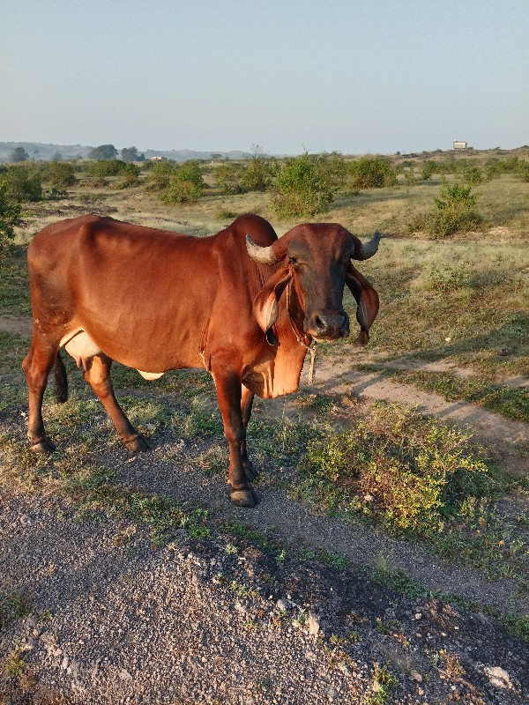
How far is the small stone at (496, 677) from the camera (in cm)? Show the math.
Opposite edges: (485, 667), (512, 687)
True size: about 18.4 cm
Size in pixels = sqrt((512 - 485)^2 + (687 - 667)^2) = 34 px
Focal length: about 570 px
Depth = focal length * true size / size in pixels = 570 * 18.4 / 34 = 308.5 cm
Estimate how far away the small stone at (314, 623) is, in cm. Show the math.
Opposite edges: (313, 613), (313, 635)
True size: about 13.0 cm
Size in pixels = 635 - 613 = 22 px
Depth = focal length * true size / size in pixels = 570 * 13.0 / 22 = 336.8 cm
